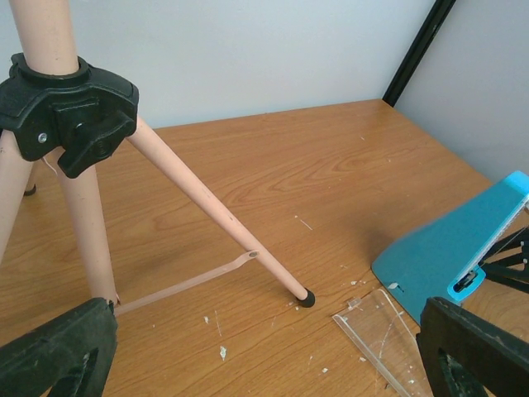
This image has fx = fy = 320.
Input: Relative to the gripper, how far over to the left or right is the stand @ [70, 111]? A rough figure will do. Say it as you would aloud.
Output: eight centimetres left
Input: What distance is the leg @ [145, 141] from the robot's fingertips? A rough figure will do. Say it as you would aloud.
Output: twelve centimetres
Input: i need the depth for the stand @ [70, 111]
A rough figure will do. Say it as you would aloud.
Output: fourteen centimetres
Input: vertical gripper-frame offset to the stand @ [70, 111]? A rough figure will do. Say it as you would aloud.
Output: five centimetres up
